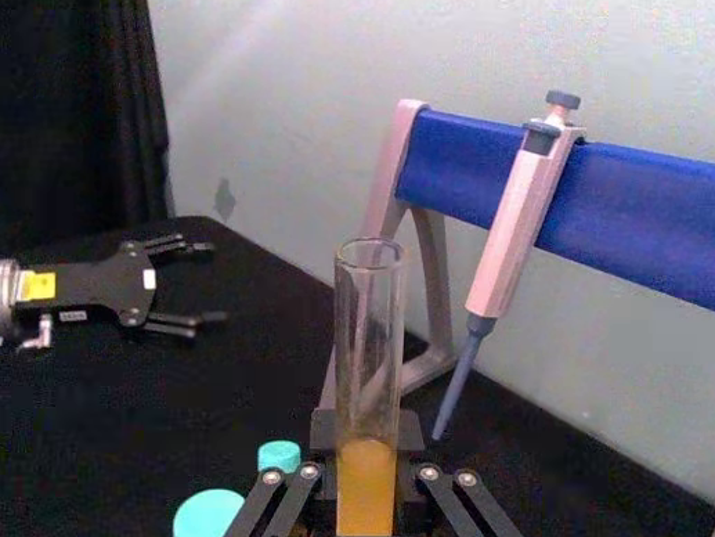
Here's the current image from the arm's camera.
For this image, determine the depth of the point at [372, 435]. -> roughly 5.3 inches
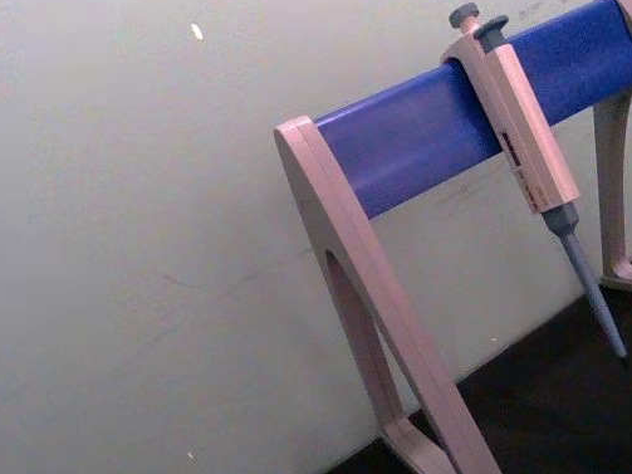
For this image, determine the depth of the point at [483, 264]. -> roughly 17.3 inches
